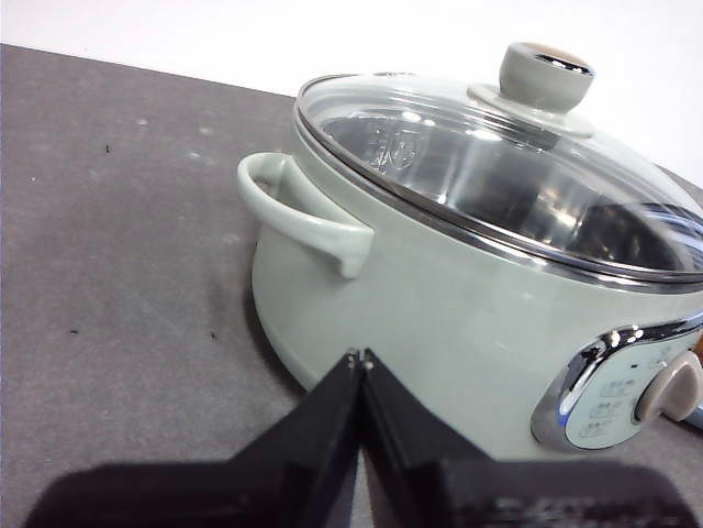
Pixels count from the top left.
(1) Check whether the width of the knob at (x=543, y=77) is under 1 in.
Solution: no
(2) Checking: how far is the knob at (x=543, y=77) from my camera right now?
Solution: approximately 9.6 in
